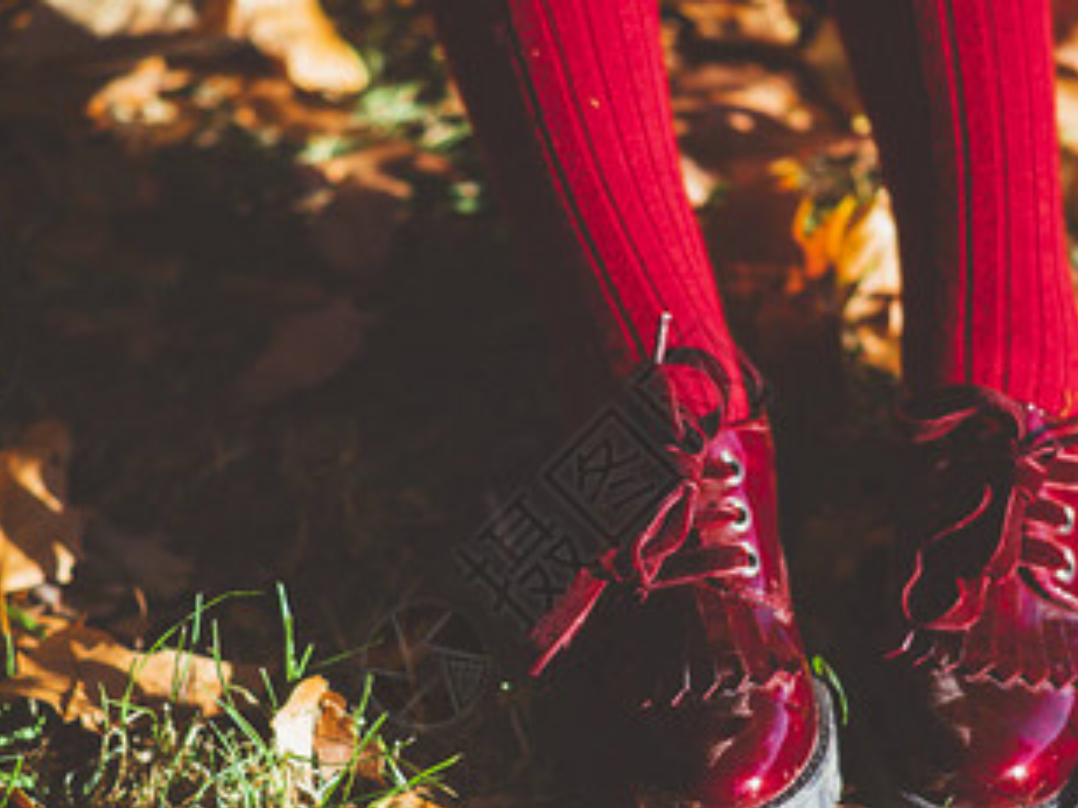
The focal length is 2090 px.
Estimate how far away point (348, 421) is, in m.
0.960
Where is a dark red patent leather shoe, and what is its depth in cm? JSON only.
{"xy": [687, 652], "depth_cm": 77.5}
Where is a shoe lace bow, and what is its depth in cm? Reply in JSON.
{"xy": [670, 519], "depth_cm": 78.6}
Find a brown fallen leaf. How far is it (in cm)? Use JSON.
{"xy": [120, 676], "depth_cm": 81.7}
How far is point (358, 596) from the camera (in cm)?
89.4
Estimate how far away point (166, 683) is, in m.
0.824
